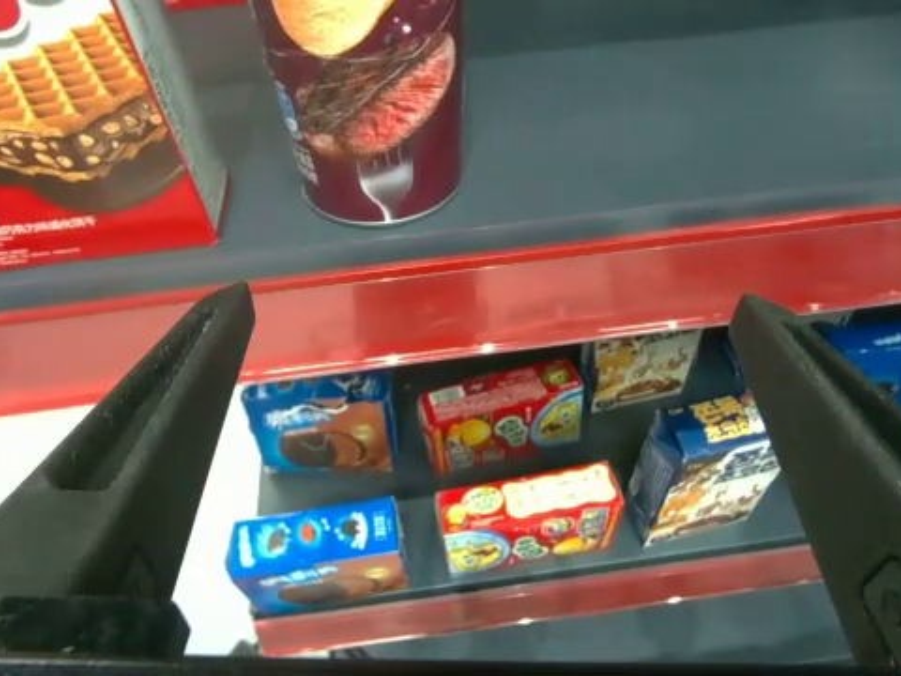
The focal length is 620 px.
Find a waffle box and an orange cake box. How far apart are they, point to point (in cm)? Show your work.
Waffle box: at (23, 122), depth ≈ 16.8 cm
Orange cake box: at (524, 519), depth ≈ 44.3 cm
Offset in the image plane ≈ 25.4 cm
Depth offset = 44.3 - 16.8 = 27.5 cm
Distance = √(offset in the image plane² + depth offset²) = √(25.4² + 27.5²) = 37.4 cm
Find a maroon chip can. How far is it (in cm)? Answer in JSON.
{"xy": [361, 55], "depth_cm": 17.1}
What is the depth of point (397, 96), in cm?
18.2
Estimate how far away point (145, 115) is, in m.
0.173
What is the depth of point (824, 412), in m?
0.095
